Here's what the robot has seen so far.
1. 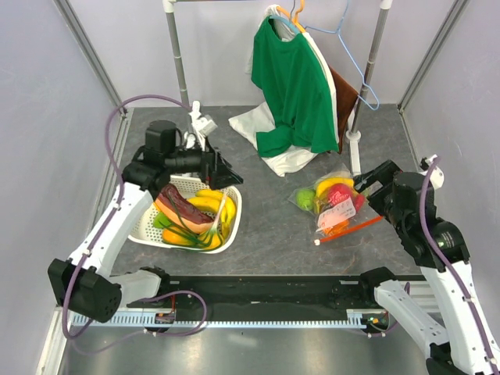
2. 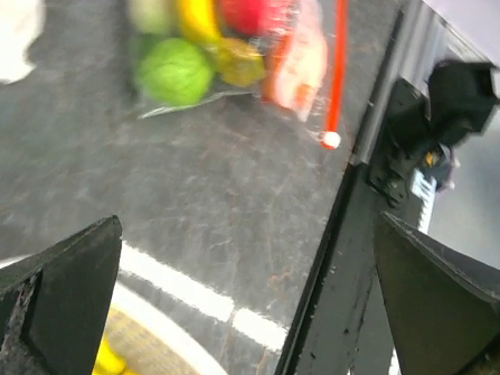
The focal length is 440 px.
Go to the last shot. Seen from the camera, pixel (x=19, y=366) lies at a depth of 0.086 m.
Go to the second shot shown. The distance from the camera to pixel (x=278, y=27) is 0.412 m.
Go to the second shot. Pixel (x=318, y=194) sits 0.525 m from the camera.
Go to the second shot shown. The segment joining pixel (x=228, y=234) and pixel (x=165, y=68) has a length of 0.175 m.
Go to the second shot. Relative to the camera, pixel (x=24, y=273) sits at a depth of 0.095 m.
